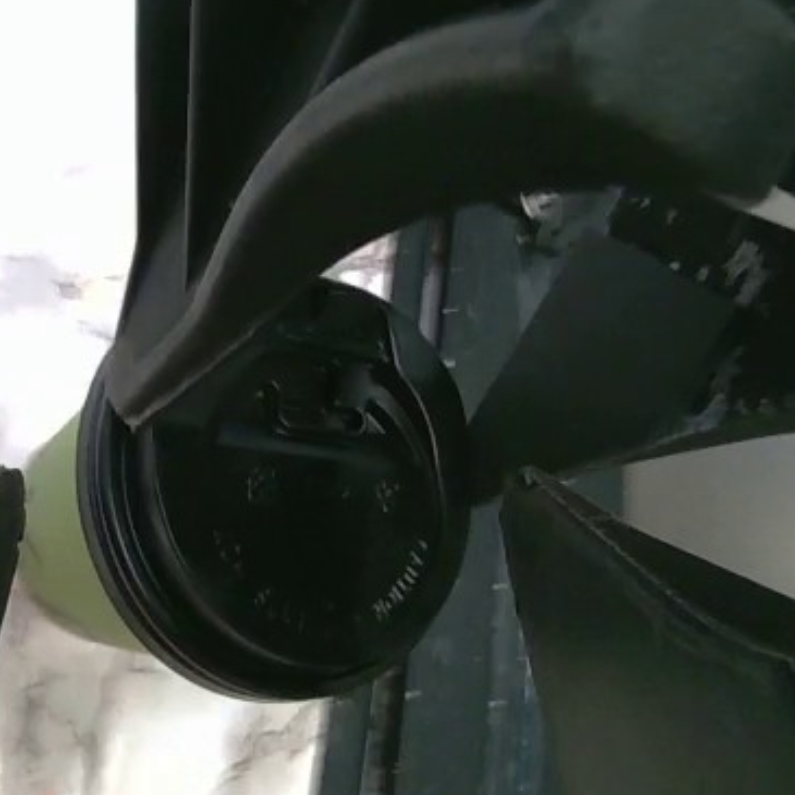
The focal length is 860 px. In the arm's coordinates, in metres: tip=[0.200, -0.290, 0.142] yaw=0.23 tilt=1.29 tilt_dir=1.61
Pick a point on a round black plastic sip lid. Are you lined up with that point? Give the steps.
Round black plastic sip lid: pixel (277, 526)
Spot straight below the gripper: (232, 500)
Gap right in the image ≈ 0.010 m
Gap up in the image ≈ -0.003 m
Image right, in the arm's axes = (cos(yaw), sin(yaw)) = (cos(0.23), sin(0.23)) = (0.974, 0.228)
Image up, in the arm's axes = (-sin(yaw), cos(yaw)) = (-0.228, 0.974)
Move = gap right * image right + gap up * image up = 0.010 * (0.974, 0.228) + (-0.003) * (-0.228, 0.974) = (0.010, -0.001) m
Target = tip + move = (0.200, -0.290) + (0.010, -0.001) = (0.210, -0.291) m
Length of the move = sqrt(0.010^2 + (-0.001)^2) = 0.010 m
Lined up (within 0.02 m)? 0.010 < 0.02, so yes
